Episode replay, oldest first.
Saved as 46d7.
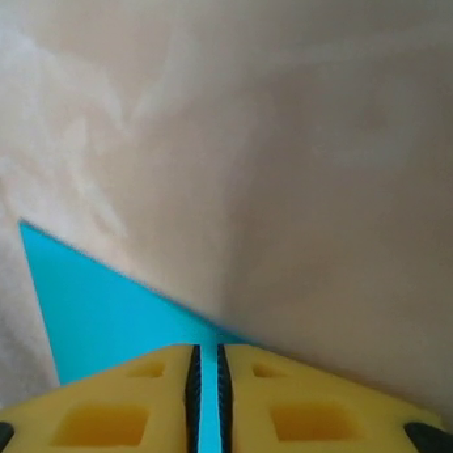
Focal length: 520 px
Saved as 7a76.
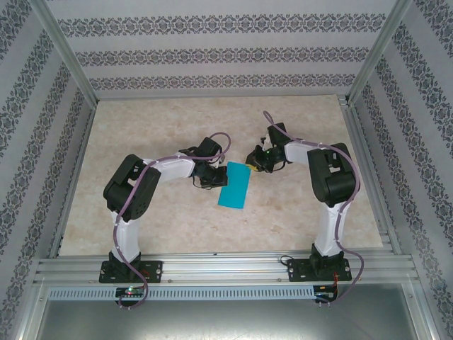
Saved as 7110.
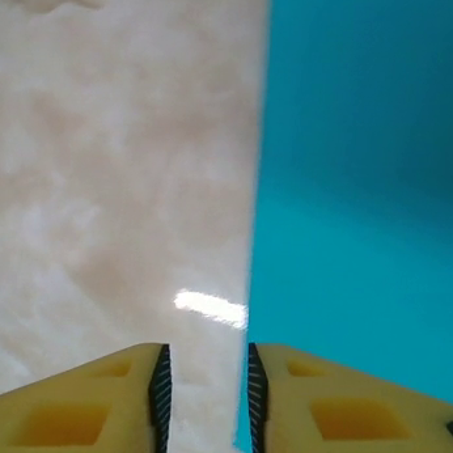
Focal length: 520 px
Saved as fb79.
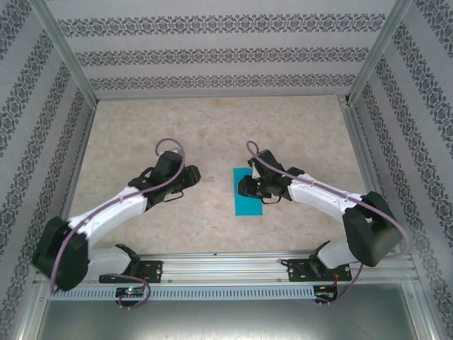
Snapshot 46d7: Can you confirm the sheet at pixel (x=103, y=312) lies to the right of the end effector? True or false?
false
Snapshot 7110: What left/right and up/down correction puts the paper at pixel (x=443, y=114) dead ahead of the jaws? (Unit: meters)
0.062 to the right, 0.028 up
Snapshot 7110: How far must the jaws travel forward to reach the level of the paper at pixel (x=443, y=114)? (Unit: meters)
0.059
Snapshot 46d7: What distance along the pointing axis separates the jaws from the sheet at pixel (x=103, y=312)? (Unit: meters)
0.032
